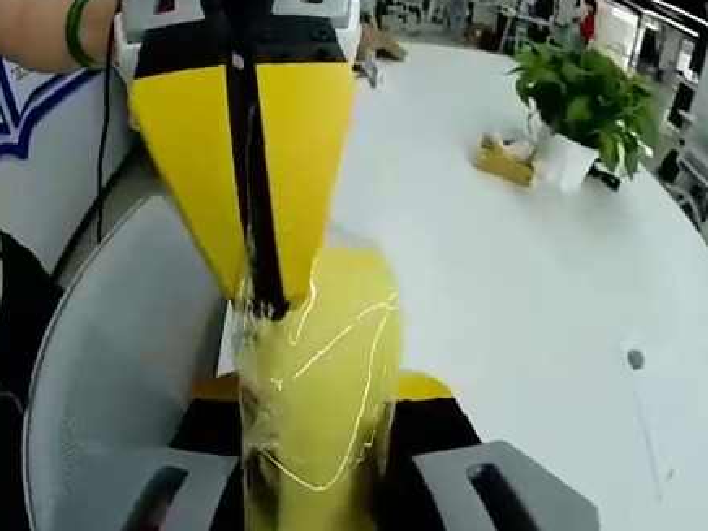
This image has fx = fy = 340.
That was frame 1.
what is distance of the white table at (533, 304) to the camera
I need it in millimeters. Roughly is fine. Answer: Estimated at 468mm.
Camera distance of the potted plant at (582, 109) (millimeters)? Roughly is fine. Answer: 465mm, roughly.
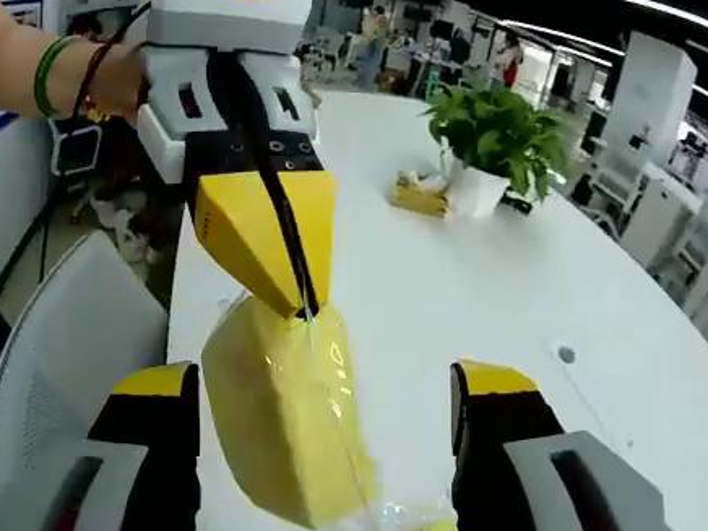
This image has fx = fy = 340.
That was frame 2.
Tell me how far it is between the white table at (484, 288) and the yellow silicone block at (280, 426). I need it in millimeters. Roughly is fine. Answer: I get 575mm.
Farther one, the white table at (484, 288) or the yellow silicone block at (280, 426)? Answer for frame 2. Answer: I think the white table.
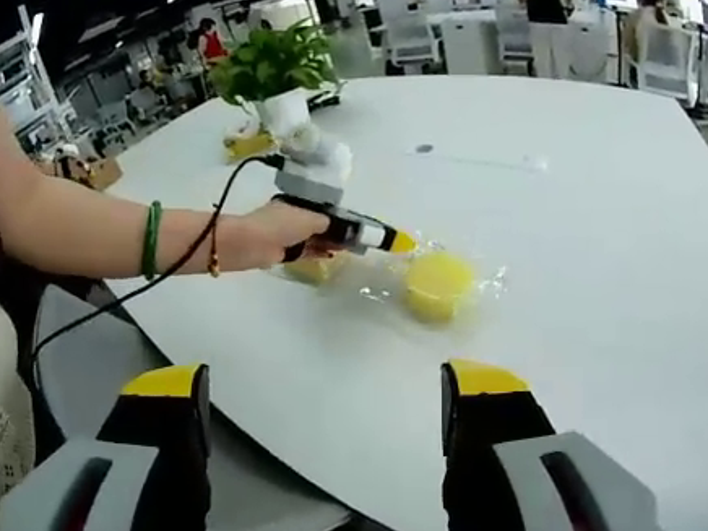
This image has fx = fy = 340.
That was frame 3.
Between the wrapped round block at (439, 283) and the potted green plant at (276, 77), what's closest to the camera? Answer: Looks like the wrapped round block.
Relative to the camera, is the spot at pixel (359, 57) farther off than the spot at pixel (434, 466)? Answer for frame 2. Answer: yes
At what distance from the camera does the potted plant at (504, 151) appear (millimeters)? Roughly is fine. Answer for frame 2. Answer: Around 667mm.
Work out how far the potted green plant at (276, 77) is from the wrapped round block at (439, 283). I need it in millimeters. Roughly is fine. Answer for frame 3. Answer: Close to 725mm.
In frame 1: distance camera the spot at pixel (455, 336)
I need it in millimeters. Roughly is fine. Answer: Somewhere near 431mm.
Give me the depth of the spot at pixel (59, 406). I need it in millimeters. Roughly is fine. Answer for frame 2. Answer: Maybe 217mm.
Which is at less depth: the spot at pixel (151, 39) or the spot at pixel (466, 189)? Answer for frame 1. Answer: the spot at pixel (151, 39)
